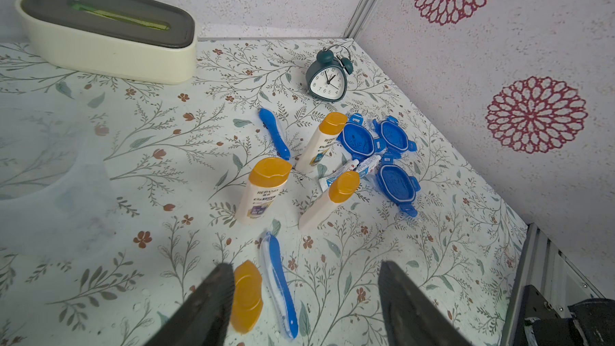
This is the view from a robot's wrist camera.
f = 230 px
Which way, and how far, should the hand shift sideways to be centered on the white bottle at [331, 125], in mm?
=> Right: 26 mm.
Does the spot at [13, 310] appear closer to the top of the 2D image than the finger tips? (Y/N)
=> N.
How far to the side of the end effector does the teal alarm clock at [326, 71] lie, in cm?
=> Right: 3.0 cm.
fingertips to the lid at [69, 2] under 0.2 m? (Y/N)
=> N.
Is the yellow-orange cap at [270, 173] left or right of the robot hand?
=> Left.
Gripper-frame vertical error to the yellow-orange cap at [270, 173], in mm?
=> Down: 40 mm.
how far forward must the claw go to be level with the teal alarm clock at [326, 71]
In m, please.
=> 0.420 m.
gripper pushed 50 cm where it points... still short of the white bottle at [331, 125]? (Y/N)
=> N.
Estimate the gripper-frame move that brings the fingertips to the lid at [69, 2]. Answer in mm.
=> Left: 314 mm, up: 108 mm, forward: 280 mm.
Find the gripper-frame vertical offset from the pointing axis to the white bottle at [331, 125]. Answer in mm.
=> Down: 34 mm.
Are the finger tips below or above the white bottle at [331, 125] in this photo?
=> Below.
